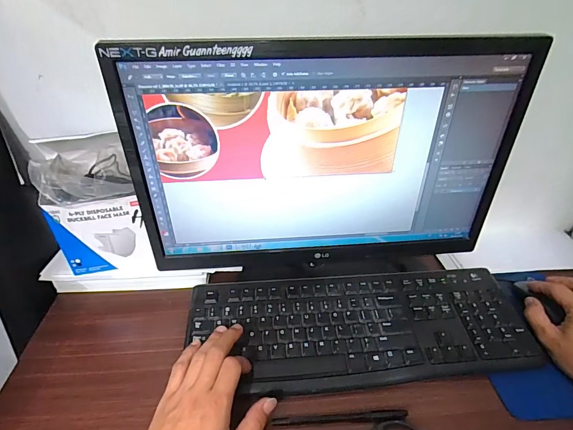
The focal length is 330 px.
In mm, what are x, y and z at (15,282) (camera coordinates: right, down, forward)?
(-398, 98, 489)

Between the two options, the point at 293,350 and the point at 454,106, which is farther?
the point at 293,350

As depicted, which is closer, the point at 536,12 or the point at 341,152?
the point at 341,152

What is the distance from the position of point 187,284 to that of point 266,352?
17.6cm

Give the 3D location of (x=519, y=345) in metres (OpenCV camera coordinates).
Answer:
(0.293, 0.164, 0.420)

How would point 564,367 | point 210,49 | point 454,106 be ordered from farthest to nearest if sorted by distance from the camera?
point 564,367 → point 454,106 → point 210,49

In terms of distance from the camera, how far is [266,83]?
1.084 ft

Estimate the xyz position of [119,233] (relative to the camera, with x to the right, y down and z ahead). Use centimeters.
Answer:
(-22.5, 2.4, 45.0)

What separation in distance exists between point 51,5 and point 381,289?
53.0 centimetres

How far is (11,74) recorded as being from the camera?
403mm

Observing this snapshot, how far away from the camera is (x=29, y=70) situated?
401 millimetres

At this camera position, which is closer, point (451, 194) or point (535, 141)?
point (451, 194)

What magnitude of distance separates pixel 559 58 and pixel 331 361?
562 millimetres

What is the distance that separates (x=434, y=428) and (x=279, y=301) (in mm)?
225

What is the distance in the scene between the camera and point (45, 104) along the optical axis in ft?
1.385

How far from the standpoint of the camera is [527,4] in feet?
1.739

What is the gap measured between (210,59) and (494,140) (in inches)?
12.87

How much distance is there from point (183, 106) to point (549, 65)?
1.856ft

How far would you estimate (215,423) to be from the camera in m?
0.312

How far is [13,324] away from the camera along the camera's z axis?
49.9 cm

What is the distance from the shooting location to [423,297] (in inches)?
18.42

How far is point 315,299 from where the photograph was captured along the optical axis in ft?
1.521

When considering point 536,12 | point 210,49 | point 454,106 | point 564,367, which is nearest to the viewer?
point 210,49
